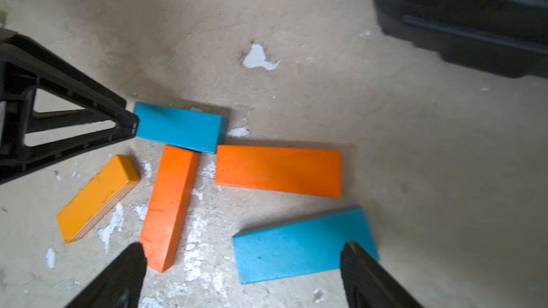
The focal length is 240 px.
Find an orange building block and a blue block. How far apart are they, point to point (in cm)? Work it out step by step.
Orange building block: pixel (117, 177), depth: about 21.1 cm
Blue block: pixel (300, 248), depth: about 15.6 cm
Offset across the image: about 15.2 cm
Depth offset = 21.1 - 15.6 = 5.5 cm
Distance = sqrt(offset across the image^2 + depth offset^2) = sqrt(15.2^2 + 5.5^2) = 16.2 cm
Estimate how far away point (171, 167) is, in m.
0.195
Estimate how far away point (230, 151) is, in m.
0.182
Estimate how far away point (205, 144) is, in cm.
18.8
